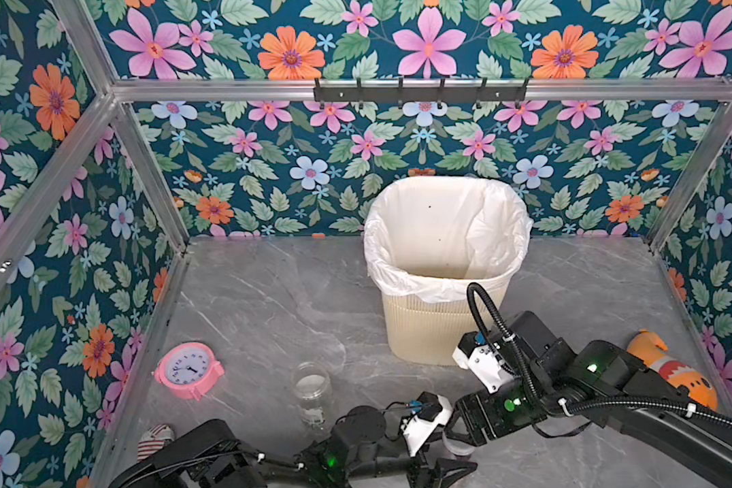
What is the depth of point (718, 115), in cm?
99.1
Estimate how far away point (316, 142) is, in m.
1.055
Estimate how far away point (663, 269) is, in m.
1.229
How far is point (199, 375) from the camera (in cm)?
96.0
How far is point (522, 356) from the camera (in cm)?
59.5
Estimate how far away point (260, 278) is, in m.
1.152
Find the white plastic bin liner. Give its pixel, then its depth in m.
(443, 239), 0.984 m
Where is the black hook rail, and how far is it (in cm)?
(322, 92), 93.0 cm
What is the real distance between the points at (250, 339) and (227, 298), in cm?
13.0
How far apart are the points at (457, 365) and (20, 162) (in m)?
0.723
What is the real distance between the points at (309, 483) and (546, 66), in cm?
82.4
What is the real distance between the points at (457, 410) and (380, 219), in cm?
34.7
